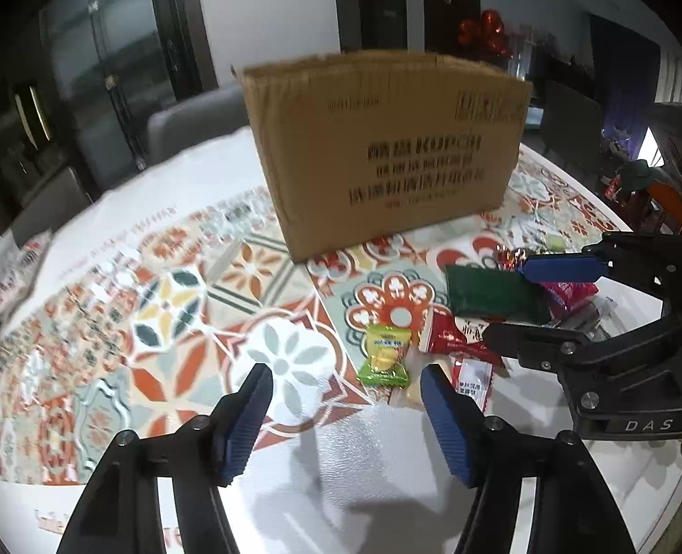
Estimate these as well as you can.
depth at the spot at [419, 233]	25.1 centimeters
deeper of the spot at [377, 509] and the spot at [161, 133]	The spot at [161, 133]
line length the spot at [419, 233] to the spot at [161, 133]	60.6 centimeters
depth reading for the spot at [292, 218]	19.6 centimeters
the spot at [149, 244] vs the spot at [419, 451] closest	The spot at [419, 451]
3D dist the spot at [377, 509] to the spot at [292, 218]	19.6 centimeters
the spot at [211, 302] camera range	21.8 centimeters
